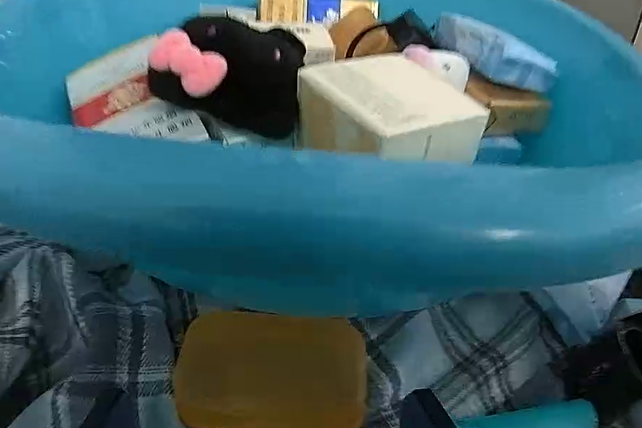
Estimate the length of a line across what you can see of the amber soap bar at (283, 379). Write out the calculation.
True size ≈ 6.1 cm
Edges: (173, 370), (367, 386)
Apparent size = √((367 - 173)² + (386 - 370)²) = 195 px
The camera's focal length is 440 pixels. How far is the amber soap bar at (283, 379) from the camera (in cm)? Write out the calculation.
Depth = focal length × true size / apparent size = 440 × 6.1 / 195 = 13.8 cm
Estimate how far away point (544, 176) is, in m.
0.061
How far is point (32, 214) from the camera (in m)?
0.062
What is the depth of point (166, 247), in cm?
6.0
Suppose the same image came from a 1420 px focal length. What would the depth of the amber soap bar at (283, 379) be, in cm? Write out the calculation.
Depth = focal length × true size / apparent size = 1420 × 6.1 / 195 = 44.4 cm
